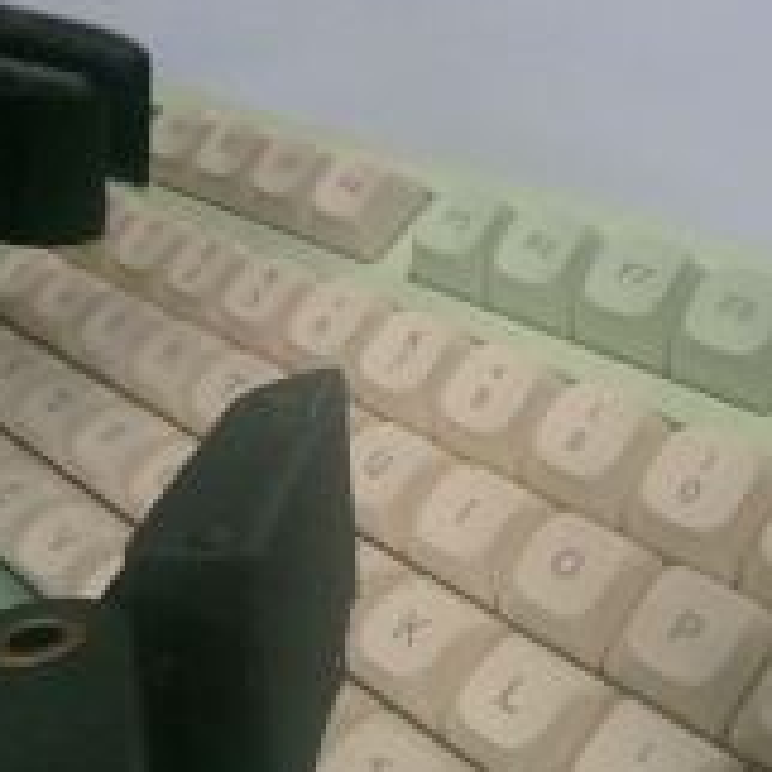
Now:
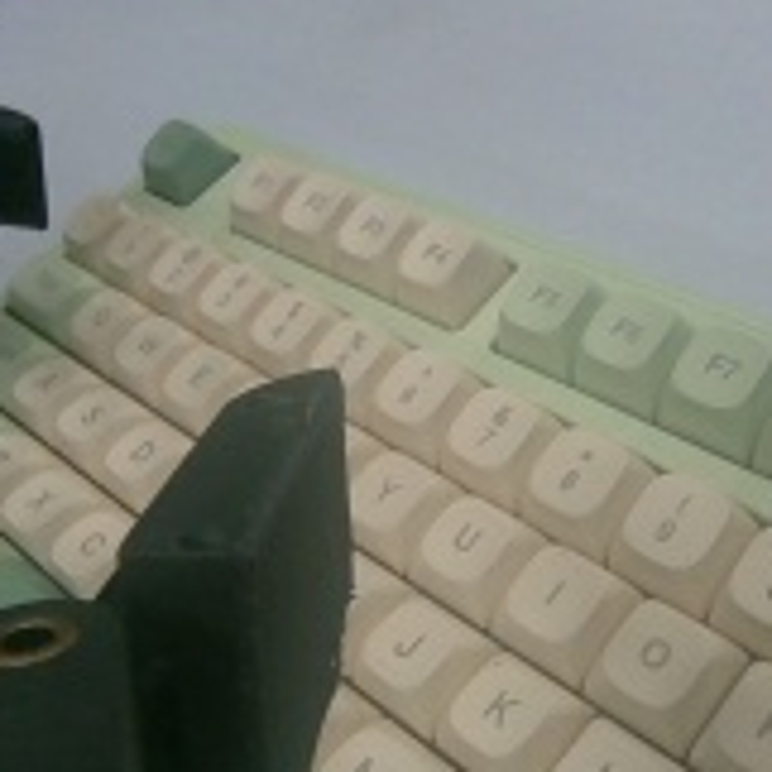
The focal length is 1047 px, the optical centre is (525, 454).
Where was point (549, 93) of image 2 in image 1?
[481, 34]
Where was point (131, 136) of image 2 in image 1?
hidden
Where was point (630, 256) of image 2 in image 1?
[562, 188]
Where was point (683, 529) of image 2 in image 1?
[595, 438]
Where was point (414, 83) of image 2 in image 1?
[346, 34]
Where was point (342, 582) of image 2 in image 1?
on the gripper
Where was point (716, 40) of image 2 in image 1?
out of view
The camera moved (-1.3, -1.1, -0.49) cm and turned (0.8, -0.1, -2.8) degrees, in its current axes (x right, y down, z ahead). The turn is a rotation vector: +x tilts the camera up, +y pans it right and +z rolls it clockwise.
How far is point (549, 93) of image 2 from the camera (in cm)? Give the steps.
Match in image 1: (481, 34)
Lens distortion: small
Without the rotation = (481, 34) rotated by (-0.8, 0.1, 2.8) degrees = (503, 49)
Parallax in x = 503 - 549 = -46 px
Pixels from centre = 503 - 525 = -22 px
Depth = (focal length · move right - pixels from centre · move ahead) / parallax = (1047 · (-1.3) - (-22) · (-0.49)) / (-46) = (-1361.1 - 10.78) / (-46) = -1371.88 / (-46) = 29.8 cm
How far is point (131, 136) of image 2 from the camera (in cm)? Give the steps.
Match in image 1: hidden, so can't triangulate
Depth ≈ 34.5 cm
